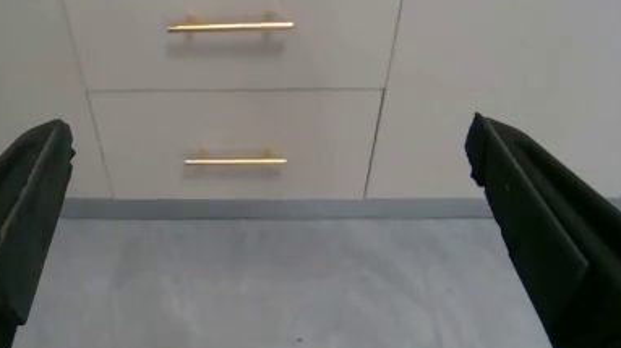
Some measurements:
Where in the image do you see any drawers, and how far from the camera (in mm)? If it isn't there, say "not visible".
231,0, 634 mm
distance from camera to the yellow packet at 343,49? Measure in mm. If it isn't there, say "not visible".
not visible
